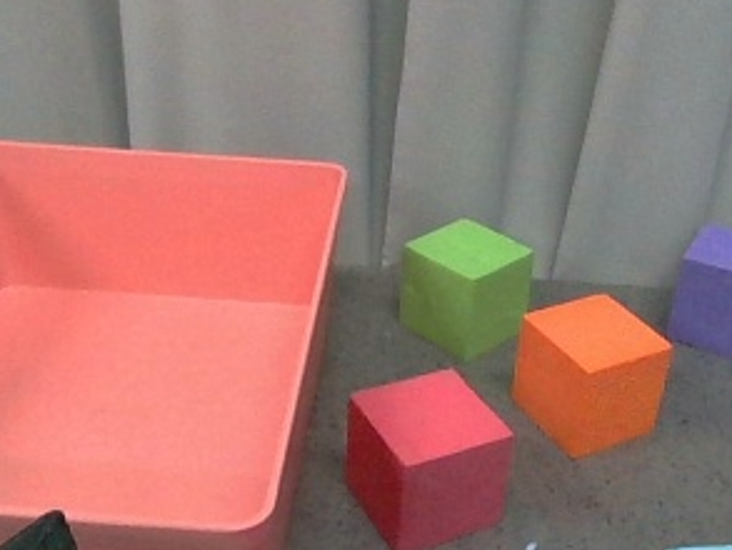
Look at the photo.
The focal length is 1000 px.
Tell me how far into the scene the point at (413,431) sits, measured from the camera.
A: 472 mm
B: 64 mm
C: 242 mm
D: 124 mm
A
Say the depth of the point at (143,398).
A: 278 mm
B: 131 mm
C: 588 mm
C
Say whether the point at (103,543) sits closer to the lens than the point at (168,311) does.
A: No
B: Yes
B
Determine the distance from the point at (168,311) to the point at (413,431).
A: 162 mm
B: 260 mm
B
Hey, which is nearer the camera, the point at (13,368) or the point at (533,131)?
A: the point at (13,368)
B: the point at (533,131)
A
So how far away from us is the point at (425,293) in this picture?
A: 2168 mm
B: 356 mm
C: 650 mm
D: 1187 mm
C
